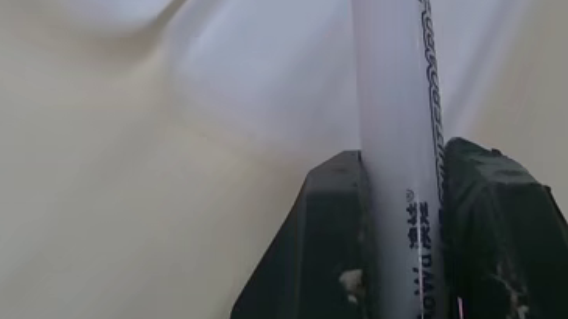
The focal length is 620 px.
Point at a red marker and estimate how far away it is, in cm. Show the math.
Location: (396, 98)
Edges: (365, 171), (443, 164)
Span in the image = sqrt((443 - 365)^2 + (171 - 164)^2) = 78 px
Real span ≈ 1.2 cm
Distance = focal length * real span / span in the image = 620 * 1.2 / 78 = 9.5 cm
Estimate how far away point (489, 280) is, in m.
0.069
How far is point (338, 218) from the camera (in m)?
0.075
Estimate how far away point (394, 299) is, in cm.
8.3
